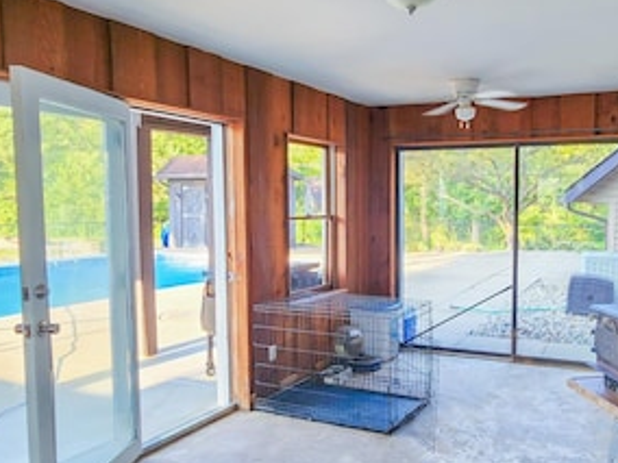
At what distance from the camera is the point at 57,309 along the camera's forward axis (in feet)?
9.61

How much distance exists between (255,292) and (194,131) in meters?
1.38

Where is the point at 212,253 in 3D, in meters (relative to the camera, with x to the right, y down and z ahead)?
(-0.65, 0.16, 4.26)

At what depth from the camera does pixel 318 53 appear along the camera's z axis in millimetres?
3596

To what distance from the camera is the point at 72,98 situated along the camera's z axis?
9.35 feet

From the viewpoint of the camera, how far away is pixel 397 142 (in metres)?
5.42

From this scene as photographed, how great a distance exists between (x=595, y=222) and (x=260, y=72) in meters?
3.18

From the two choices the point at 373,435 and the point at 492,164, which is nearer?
the point at 373,435

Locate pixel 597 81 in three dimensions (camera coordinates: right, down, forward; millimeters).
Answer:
(2241, -1172, 3976)

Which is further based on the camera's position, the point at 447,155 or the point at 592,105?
the point at 447,155

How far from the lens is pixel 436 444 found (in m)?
3.31

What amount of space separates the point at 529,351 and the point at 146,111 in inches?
151

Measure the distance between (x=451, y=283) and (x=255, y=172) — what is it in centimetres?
256

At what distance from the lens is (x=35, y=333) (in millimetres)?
2643

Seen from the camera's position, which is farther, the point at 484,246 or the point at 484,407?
the point at 484,246

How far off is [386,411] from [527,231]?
7.34 feet

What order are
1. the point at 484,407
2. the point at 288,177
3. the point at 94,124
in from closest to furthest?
the point at 94,124 → the point at 484,407 → the point at 288,177

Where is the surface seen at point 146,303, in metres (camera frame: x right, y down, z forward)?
(-1.37, 0.64, 5.36)

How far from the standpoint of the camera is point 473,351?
206 inches

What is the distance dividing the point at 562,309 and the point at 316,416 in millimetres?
2725

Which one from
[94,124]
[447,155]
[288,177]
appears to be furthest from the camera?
[447,155]

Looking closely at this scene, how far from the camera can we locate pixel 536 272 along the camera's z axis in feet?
16.4

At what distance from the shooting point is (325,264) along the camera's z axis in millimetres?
5175
